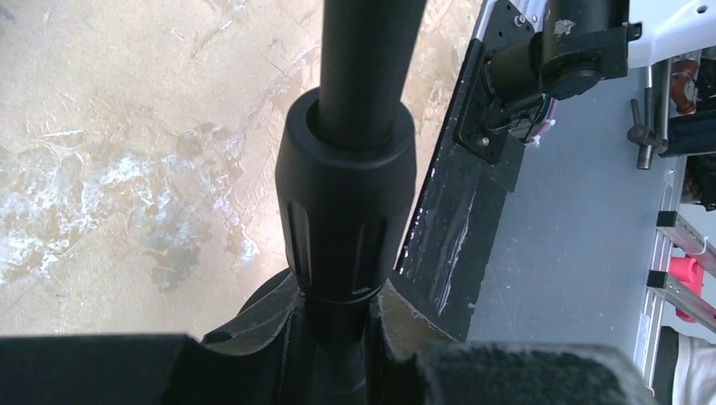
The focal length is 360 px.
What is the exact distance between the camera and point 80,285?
0.751 feet

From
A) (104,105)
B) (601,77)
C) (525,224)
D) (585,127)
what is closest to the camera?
(104,105)

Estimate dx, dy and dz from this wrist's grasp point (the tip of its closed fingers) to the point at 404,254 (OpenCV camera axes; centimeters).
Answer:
(4.8, 2.4, 21.2)

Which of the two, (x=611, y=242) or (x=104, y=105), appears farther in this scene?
(x=611, y=242)

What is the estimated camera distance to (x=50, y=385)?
0.101 ft

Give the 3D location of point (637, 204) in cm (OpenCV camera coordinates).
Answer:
(46.6, -0.2, 61.2)

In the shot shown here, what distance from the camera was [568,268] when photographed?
50.3cm

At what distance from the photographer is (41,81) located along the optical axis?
0.726 ft

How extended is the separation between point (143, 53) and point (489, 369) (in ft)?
0.976

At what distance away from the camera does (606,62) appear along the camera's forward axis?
0.301m

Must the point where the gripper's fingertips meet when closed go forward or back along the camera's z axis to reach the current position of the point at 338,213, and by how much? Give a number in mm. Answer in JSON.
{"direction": "back", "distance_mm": 77}

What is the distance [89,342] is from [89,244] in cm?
25.0

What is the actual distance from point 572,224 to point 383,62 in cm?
54.1

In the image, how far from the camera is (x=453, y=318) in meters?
0.385

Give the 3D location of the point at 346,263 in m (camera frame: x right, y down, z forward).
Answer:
(-0.004, 0.013, 0.084)

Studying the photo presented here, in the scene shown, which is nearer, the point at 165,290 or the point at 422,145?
the point at 165,290

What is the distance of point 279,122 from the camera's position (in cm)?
29.9

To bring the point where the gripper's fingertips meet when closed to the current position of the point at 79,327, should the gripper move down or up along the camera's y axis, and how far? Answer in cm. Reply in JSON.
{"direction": "down", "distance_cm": 5.3}

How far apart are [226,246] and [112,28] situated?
16.7cm

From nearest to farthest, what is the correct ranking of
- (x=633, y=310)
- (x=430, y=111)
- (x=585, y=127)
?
(x=430, y=111) → (x=585, y=127) → (x=633, y=310)

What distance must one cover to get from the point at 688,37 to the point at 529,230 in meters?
0.250

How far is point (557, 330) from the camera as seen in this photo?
48.7 centimetres

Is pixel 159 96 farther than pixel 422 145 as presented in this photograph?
No

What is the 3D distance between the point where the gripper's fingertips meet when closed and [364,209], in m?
0.081

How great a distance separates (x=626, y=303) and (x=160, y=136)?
69.6cm

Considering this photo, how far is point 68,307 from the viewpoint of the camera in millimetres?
226

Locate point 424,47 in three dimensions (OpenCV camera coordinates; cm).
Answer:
(6.4, -16.8, 38.4)
